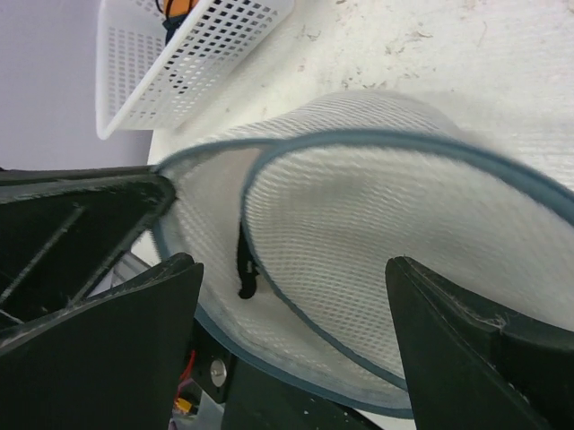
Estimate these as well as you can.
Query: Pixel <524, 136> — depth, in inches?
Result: It's about 9 inches away.
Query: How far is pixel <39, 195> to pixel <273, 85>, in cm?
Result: They're about 32 centimeters apart.
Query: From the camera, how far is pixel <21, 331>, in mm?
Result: I'd estimate 75 millimeters.
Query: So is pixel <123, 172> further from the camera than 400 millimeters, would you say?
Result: No.
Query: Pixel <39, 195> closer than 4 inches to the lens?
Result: No.
